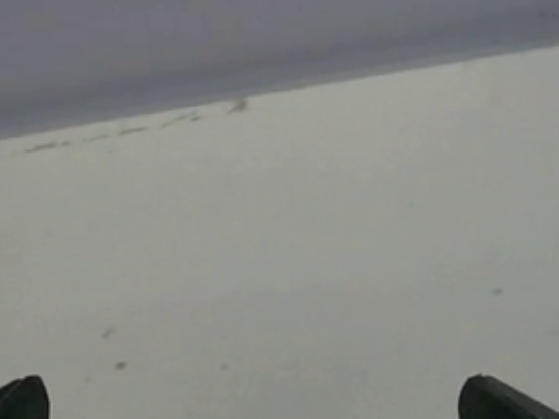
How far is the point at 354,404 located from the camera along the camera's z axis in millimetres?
458

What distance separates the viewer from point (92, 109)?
62.2 cm

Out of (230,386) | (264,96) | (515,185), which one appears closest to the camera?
(230,386)

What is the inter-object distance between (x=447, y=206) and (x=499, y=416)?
15.77 inches

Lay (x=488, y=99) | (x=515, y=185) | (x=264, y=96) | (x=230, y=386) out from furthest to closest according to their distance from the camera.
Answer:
1. (x=264, y=96)
2. (x=488, y=99)
3. (x=515, y=185)
4. (x=230, y=386)

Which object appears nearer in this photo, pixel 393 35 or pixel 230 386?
pixel 230 386

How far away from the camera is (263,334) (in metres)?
0.491

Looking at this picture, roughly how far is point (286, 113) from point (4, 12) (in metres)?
0.212

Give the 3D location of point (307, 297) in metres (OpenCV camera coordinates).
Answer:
(0.018, 0.058, 0.499)

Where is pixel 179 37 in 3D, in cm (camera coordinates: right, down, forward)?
(-7.3, -12.5, 56.9)

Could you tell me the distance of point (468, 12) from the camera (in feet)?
1.825

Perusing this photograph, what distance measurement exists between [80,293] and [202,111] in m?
0.170

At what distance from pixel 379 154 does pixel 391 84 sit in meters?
0.063

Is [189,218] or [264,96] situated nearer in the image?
[189,218]

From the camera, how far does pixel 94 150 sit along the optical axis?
596 millimetres

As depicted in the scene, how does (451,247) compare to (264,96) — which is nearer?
(451,247)

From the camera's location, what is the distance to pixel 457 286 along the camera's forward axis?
1.593ft

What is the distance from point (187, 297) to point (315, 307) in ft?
0.289

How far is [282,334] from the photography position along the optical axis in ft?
1.604

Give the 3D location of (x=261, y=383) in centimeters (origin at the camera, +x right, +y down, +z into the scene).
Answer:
(-1.2, 11.0, 47.4)

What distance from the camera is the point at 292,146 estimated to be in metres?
0.564

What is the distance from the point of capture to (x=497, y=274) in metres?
0.485

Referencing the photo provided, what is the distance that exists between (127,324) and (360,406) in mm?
167
